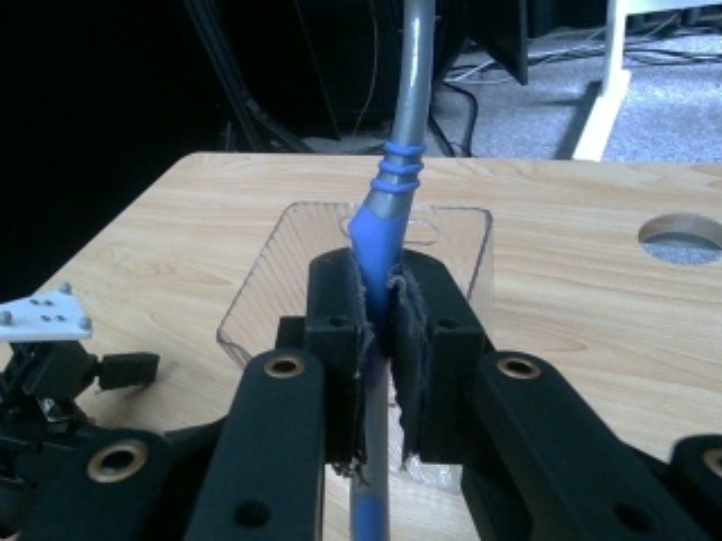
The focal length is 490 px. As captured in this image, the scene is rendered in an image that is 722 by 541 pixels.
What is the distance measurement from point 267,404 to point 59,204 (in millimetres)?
1162

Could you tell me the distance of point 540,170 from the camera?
0.42m

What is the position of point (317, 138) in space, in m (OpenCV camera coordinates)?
(-0.173, -0.510, 1.887)

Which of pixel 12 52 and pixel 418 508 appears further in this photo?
pixel 12 52

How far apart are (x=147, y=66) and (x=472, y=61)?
4.353 ft

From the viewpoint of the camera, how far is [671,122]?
142.4 centimetres

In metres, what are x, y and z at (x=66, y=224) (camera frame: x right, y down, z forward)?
(-0.652, -0.103, 1.035)

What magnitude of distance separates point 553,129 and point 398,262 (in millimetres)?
1614

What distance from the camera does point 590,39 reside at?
6.251ft

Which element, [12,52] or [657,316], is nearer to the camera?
[657,316]

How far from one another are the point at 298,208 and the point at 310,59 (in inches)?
61.81

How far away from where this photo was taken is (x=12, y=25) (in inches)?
35.42

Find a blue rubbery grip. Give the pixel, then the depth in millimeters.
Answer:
(384,215), 96 millimeters

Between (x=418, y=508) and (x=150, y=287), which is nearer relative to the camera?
(x=418, y=508)

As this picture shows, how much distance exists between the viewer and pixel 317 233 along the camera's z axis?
271 mm

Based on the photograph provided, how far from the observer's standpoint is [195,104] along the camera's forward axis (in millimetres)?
1364

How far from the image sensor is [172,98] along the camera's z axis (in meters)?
1.29

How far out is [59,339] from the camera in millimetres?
230
